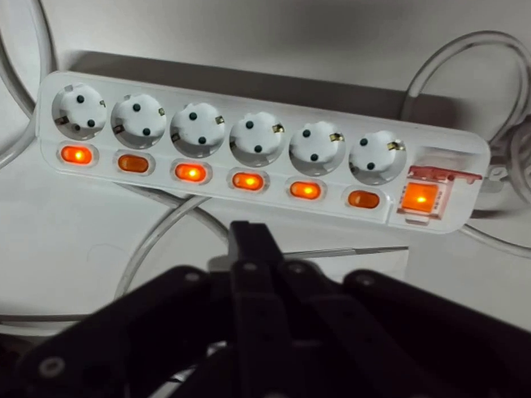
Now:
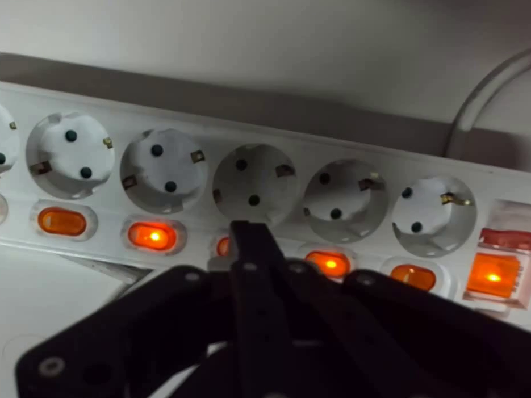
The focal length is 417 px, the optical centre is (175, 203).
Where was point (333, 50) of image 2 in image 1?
[316, 42]
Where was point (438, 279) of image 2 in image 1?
[380, 200]
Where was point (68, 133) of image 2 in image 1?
[134, 106]
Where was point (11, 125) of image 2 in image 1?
[101, 102]
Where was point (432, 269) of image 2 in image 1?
[377, 193]
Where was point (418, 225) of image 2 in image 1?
[371, 165]
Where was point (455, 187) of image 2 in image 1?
[396, 138]
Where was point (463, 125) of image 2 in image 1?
[412, 93]
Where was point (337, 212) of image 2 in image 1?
[315, 156]
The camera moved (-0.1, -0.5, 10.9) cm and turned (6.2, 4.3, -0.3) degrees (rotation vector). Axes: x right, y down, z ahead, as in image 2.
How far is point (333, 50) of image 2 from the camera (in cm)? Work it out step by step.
Same point in image 1: (316, 42)
Lens distortion: small
With the camera's turn undone = (316, 42) rotated by (-6.2, -4.3, 0.3) degrees = (278, 95)
Parallax in x = 278 - 333 = -55 px
Pixels from centre = 278 - 175 = 103 px
Depth = (focal length · move right - pixels from centre · move ahead) / parallax = (417 · (-0.1) - 103 · 10.9) / (-55) = (-41.7 - 1122.7) / (-55) = -1164.4 / (-55) = 21.2 cm
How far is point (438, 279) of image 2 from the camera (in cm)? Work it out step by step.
Same point in image 1: (380, 200)
Lens distortion: small
With the camera's turn undone = (380, 200) rotated by (-6.2, -4.3, 0.3) degrees = (343, 246)
Parallax in x = 343 - 438 = -95 px
Pixels from centre = 343 - 175 = 168 px
Depth = (focal length · move right - pixels from centre · move ahead) / parallax = (417 · (-0.1) - 168 · 10.9) / (-95) = (-41.7 - 1831.2) / (-95) = -1872.9 / (-95) = 19.7 cm
